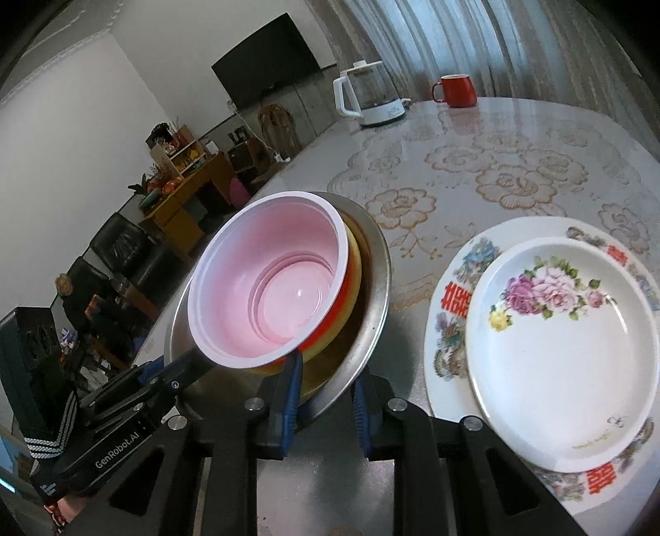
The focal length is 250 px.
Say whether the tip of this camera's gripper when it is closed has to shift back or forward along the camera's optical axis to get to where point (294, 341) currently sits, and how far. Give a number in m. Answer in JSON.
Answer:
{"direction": "back", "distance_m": 0.020}

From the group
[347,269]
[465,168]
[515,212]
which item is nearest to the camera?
[347,269]

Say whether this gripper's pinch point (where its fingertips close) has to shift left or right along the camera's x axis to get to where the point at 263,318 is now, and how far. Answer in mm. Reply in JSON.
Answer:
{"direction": "left", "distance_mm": 44}

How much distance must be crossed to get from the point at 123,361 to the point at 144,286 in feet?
2.52

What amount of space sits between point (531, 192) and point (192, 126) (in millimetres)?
3393

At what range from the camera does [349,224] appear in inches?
5.67

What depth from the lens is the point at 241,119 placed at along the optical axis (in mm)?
2072

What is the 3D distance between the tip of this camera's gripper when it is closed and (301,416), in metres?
0.04

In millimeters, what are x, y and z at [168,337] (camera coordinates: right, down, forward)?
(-123, 39, 167)

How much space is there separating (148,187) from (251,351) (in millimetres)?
3034

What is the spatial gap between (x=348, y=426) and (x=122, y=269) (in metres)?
2.85

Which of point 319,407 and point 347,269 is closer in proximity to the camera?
point 319,407

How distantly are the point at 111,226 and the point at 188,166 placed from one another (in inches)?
45.97

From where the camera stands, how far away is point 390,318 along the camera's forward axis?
0.630ft

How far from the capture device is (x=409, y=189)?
0.963 ft

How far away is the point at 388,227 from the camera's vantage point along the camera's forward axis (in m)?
0.26

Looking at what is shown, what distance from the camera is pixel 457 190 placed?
256 mm

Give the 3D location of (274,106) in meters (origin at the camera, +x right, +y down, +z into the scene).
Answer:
(-0.462, -1.622, 1.811)

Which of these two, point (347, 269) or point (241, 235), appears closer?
point (347, 269)

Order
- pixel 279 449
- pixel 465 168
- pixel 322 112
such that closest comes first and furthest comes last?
pixel 279 449, pixel 465 168, pixel 322 112

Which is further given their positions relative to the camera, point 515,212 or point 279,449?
point 515,212

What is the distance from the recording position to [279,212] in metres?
0.16

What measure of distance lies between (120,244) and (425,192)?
2.93 metres

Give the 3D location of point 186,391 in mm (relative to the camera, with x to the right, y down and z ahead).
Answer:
(-94, 70, 141)

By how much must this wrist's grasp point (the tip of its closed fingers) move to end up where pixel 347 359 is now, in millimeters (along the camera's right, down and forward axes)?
(8, -7, -28)

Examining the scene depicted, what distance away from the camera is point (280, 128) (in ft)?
6.46

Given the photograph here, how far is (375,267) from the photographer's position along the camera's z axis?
117 mm
